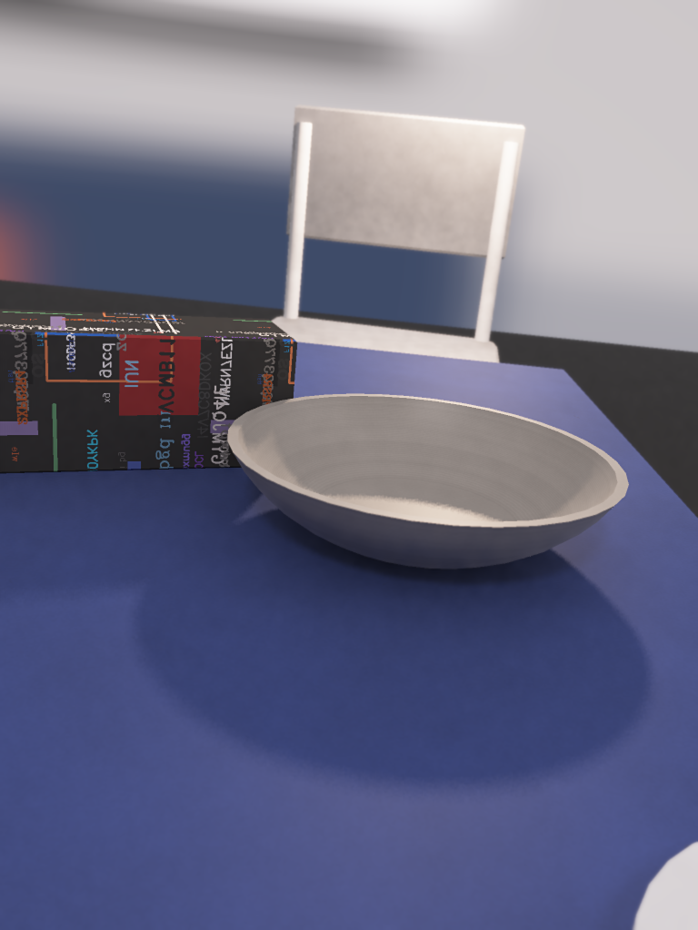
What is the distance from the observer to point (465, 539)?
192 mm

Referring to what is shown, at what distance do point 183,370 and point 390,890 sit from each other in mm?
182

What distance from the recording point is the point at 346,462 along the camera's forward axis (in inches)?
10.93

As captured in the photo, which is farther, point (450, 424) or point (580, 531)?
point (450, 424)

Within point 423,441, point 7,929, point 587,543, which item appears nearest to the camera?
point 7,929

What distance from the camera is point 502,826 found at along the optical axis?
0.136 metres

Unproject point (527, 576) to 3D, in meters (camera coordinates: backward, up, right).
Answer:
(-0.226, -0.031, 0.049)

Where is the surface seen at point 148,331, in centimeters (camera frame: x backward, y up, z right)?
(-26.5, 4.3, -6.4)

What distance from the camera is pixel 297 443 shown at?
0.885 feet

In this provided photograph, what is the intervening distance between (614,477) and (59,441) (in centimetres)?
17.0

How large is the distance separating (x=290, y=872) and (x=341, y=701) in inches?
1.73

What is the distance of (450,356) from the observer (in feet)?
4.656

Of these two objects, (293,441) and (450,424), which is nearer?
(293,441)

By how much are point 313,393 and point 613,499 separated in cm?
20.1

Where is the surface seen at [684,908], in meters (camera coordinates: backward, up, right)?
(-0.100, -0.054, 0.041)

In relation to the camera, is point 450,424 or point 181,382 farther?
point 450,424

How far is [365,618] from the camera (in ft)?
0.645

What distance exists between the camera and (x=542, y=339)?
447.1 cm

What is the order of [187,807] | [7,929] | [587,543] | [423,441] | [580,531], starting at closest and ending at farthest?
[7,929] < [187,807] < [580,531] < [587,543] < [423,441]

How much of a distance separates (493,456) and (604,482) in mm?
50

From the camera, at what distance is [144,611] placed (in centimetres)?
19.0

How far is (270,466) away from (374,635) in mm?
77

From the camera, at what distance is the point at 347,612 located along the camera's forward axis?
0.650ft
